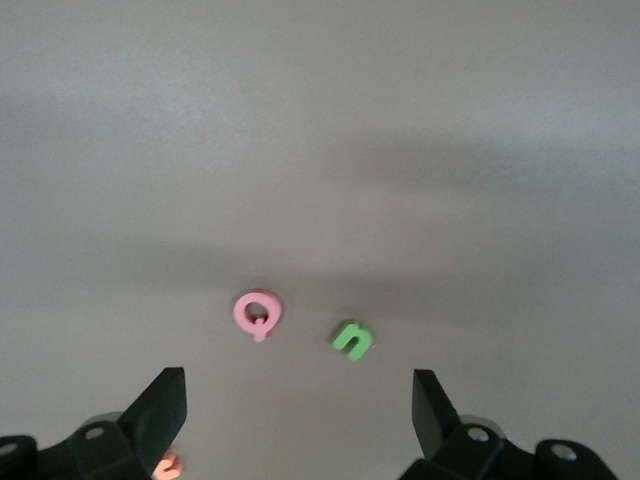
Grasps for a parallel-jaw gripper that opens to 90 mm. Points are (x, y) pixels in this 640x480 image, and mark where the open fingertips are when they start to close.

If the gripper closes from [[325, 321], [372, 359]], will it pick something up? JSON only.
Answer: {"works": true}

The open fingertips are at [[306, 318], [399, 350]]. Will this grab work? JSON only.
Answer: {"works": true}

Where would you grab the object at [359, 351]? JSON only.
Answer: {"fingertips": [[328, 319], [376, 354]]}

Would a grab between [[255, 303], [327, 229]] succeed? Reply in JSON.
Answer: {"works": false, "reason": "finger_hits_object"}

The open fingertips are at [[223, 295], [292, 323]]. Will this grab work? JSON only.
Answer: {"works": true}

